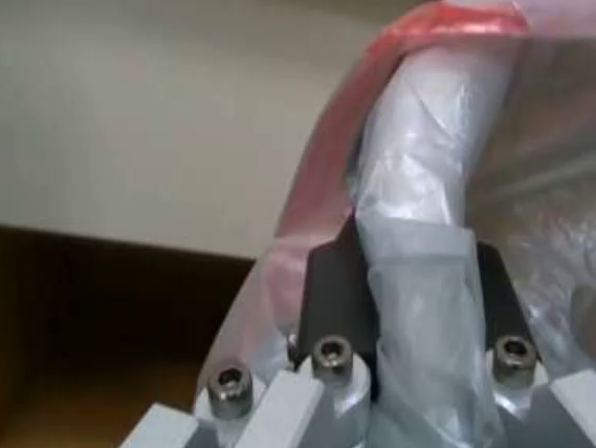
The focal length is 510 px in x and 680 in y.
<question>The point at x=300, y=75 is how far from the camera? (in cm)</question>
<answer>The camera is separated from the point at x=300, y=75 by 29.7 centimeters.</answer>
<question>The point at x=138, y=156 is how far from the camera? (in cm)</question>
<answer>The camera is separated from the point at x=138, y=156 by 31.0 centimeters.</answer>
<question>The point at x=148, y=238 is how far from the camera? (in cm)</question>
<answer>The camera is separated from the point at x=148, y=238 by 32.8 centimeters.</answer>
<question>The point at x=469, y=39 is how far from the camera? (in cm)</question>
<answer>The camera is separated from the point at x=469, y=39 by 9.1 centimeters.</answer>
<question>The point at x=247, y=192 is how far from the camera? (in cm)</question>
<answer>The camera is separated from the point at x=247, y=192 by 32.1 centimeters.</answer>
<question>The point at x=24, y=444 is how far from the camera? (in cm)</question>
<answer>The camera is separated from the point at x=24, y=444 by 48.2 centimeters.</answer>
